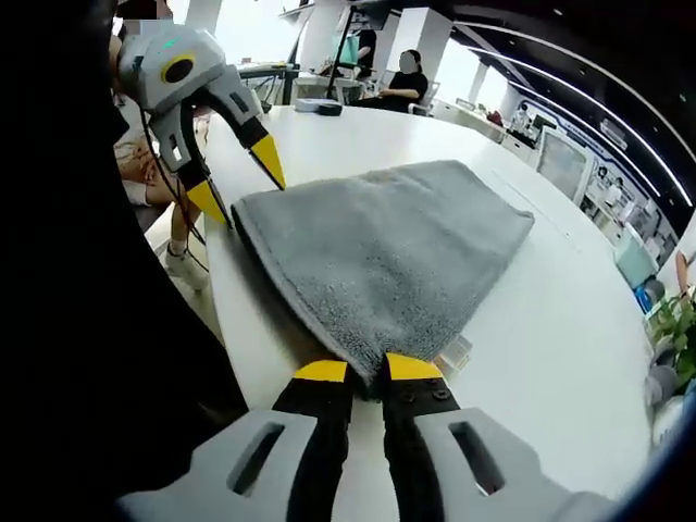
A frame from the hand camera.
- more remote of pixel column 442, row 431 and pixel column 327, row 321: pixel column 327, row 321
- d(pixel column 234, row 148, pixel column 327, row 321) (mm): 307
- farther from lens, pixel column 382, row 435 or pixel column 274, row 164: pixel column 274, row 164
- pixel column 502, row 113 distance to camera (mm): 4509
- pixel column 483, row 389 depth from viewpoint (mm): 119
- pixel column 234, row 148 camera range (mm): 282
